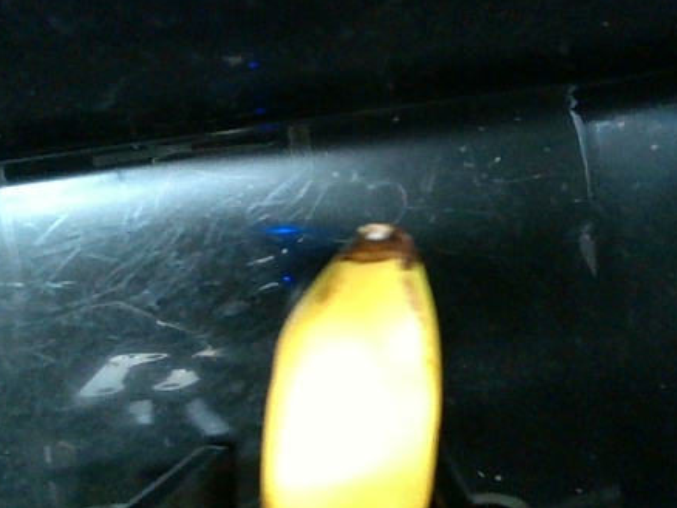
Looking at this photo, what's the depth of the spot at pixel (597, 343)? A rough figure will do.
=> Approximately 0.16 m
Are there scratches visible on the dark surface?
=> Yes, many scratches.
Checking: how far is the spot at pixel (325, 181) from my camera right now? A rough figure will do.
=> Approximately 0.15 m
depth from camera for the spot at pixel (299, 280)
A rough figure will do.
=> Approximately 0.15 m
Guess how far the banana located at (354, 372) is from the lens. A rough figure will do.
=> Approximately 0.10 m
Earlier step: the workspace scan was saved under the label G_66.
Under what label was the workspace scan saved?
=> G_66
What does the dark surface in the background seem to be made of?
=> It seems to be made of shiny, scratched plastic.
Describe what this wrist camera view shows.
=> A yellow banana points up from the bottom edge, its middle washed out by bright light and its tip dark brown. Behind it is a dark, glossy surface covered in scratches and pale marks, with a band of reflected light at the upper left.
